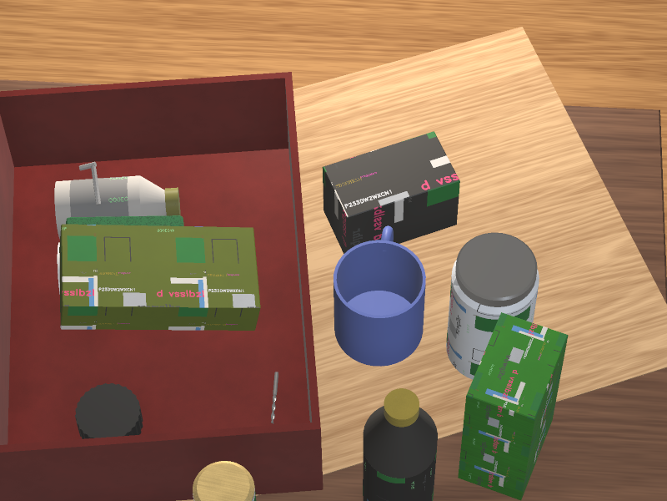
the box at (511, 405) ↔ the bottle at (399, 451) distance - 0.10 m
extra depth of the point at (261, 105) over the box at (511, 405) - 0.28 m
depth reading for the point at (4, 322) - 1.77 m
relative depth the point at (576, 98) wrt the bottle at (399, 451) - 1.27 m
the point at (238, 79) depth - 1.82 m
